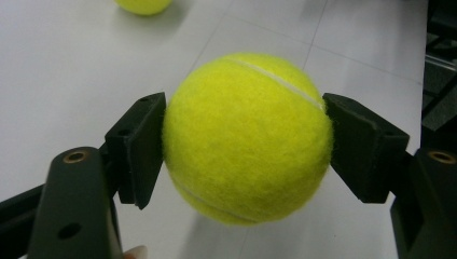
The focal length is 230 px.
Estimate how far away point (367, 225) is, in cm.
16.1
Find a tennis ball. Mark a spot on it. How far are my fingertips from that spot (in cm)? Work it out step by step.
Where the fingertips would meet: at (238, 119), depth: about 10.8 cm
Tennis ball: at (248, 139), depth: about 6.2 cm
Forward = object depth - fingertip depth = 6.2 - 10.8 = -4.6 cm
Right of the fingertips: about 0.1 cm
Down from the fingertips: about 0.7 cm
Straight-line distance = sqrt(forward^2 + right^2 + down^2) = sqrt((-4.6)^2 + 0.1^2 + 0.7^2) = 4.7 cm
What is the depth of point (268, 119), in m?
0.062
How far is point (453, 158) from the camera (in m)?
0.070
